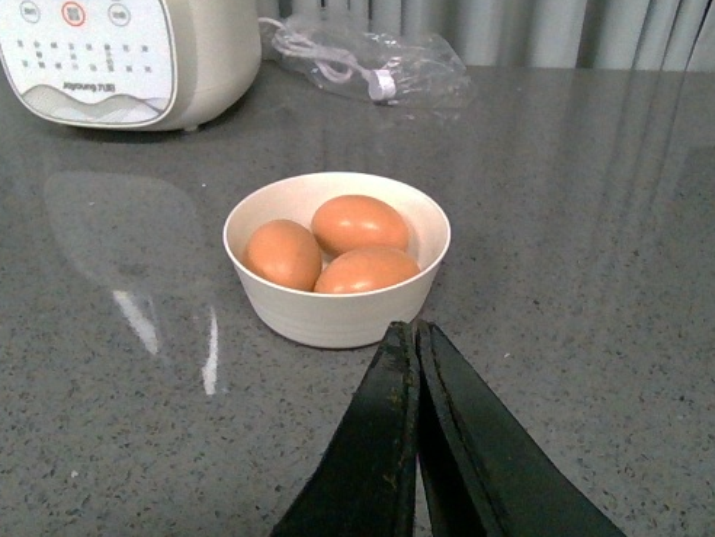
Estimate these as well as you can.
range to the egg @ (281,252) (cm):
29
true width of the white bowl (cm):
11
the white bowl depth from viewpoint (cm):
27
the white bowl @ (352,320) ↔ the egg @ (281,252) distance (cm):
5
